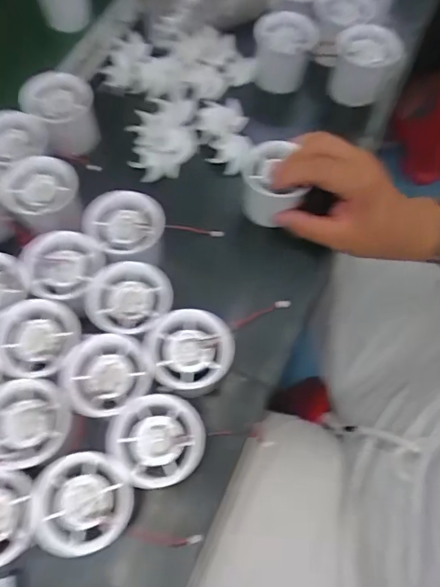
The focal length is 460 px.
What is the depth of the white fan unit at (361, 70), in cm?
46.7
